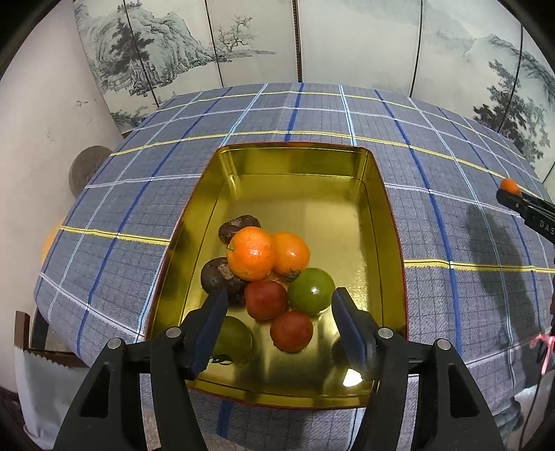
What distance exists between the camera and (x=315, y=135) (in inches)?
12.23

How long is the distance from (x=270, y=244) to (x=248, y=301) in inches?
1.80

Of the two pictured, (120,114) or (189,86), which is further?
(120,114)

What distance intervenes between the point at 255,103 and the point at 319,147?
11.42 inches

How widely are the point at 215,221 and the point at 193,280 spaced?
0.230 feet

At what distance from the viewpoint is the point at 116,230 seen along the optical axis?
239 mm

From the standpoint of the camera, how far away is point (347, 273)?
183 millimetres

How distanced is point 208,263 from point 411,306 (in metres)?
0.182

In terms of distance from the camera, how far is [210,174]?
215 mm

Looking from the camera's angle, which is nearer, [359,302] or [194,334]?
[194,334]

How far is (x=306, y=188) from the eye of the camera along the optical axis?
0.242 m

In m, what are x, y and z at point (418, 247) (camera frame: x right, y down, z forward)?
(0.147, 0.014, 0.188)

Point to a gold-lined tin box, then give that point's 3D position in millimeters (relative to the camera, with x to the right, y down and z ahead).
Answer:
[382, 208], at (95, -24, 177)

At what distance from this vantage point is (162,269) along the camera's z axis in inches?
5.65

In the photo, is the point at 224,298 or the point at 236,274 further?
the point at 236,274

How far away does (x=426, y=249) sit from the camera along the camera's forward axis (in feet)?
0.607

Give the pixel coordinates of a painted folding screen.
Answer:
(312, 42)

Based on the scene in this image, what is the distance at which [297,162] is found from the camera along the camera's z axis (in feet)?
0.785

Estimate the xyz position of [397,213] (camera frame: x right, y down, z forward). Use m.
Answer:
(0.136, -0.024, 0.216)
